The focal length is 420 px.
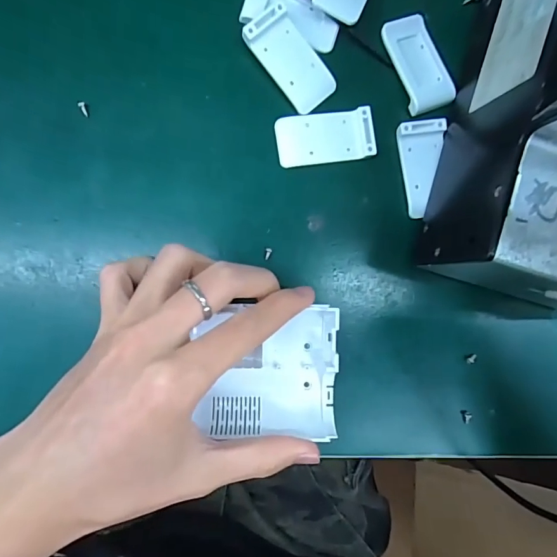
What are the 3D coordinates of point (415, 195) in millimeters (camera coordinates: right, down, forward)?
(81, -49, 248)

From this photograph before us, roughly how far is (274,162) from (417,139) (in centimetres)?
8.6

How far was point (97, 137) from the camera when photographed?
22.9 cm

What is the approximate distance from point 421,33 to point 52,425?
283 mm

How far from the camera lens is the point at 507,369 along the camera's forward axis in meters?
0.270

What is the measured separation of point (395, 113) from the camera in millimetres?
251

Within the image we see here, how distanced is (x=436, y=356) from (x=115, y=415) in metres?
0.188

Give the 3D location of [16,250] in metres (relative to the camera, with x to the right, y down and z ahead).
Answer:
(-0.139, -0.015, 0.224)

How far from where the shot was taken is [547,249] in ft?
0.580

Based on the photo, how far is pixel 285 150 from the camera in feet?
0.789

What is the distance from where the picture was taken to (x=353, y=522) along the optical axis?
0.350 meters

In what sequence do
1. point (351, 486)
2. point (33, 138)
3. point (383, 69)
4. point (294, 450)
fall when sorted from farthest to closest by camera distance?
point (351, 486), point (383, 69), point (33, 138), point (294, 450)

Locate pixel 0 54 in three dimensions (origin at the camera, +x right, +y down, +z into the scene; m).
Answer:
(-0.147, -0.118, 0.224)

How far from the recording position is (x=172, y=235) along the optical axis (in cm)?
23.7

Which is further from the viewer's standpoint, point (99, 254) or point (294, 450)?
point (99, 254)

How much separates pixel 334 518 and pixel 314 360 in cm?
19.2

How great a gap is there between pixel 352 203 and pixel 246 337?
0.368 feet

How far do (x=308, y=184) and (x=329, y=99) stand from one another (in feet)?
0.169

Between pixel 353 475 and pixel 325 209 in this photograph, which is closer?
pixel 325 209

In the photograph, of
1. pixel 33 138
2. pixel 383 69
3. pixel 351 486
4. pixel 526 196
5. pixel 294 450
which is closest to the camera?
pixel 526 196

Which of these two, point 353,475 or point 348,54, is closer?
point 348,54

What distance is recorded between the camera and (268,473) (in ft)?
0.646

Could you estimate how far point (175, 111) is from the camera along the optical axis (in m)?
0.236
